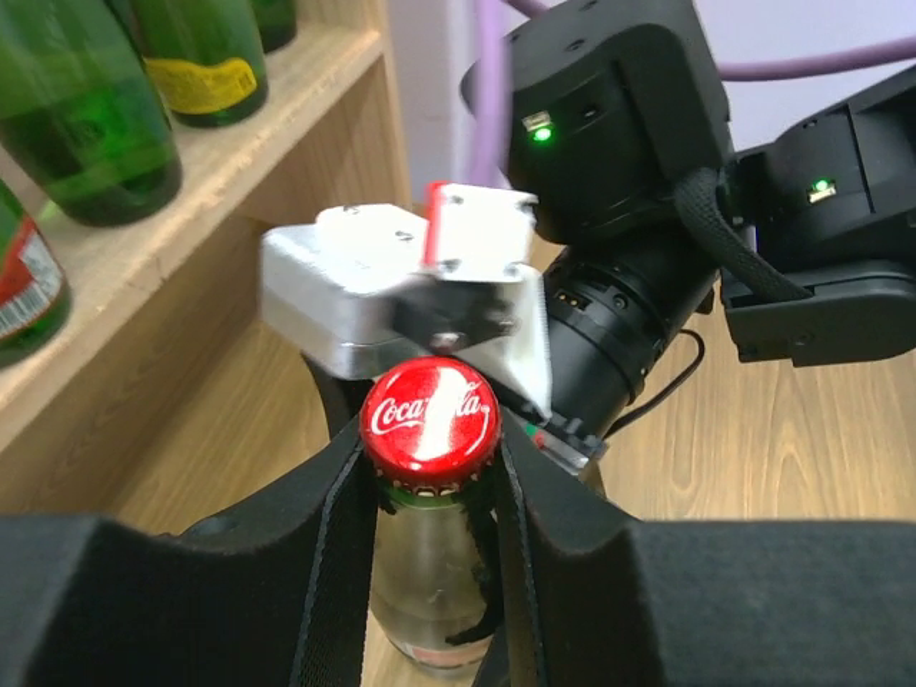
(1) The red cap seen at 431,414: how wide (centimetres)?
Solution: 2.7 cm.
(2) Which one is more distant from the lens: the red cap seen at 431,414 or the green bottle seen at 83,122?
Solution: The green bottle.
